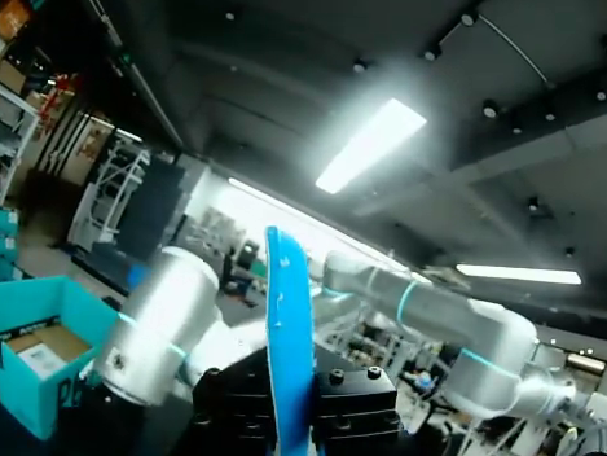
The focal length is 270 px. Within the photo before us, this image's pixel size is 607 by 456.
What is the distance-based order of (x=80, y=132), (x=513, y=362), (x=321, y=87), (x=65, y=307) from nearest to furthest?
(x=513, y=362) < (x=65, y=307) < (x=321, y=87) < (x=80, y=132)

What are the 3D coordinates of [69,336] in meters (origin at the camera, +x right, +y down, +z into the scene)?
(-0.683, 0.300, 0.530)

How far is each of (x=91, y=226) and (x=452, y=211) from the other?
5.512 metres

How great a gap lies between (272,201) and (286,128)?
154.6 centimetres

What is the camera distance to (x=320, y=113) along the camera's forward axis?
9.747 feet

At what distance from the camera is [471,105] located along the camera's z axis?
186.1cm

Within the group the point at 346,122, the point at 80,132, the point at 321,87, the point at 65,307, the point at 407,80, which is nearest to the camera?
the point at 65,307

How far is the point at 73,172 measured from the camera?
10.877ft

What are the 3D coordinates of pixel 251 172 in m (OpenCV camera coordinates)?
(-0.901, -0.975, 4.702)

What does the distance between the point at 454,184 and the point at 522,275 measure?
1962 millimetres

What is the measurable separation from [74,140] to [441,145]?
5347 millimetres

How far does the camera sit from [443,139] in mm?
2405

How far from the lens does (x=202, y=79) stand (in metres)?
3.206

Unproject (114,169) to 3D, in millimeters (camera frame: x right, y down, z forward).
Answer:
(-3139, -1055, 3722)

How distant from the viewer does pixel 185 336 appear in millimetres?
273

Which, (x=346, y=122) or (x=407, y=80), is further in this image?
(x=346, y=122)

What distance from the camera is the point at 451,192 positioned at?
2896mm

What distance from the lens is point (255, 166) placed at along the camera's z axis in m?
4.737

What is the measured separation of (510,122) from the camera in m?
1.704

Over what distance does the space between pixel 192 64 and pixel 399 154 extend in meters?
2.849

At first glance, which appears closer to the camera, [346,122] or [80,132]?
[346,122]

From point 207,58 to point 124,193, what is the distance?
8.171ft

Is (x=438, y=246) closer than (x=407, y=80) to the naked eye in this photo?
No
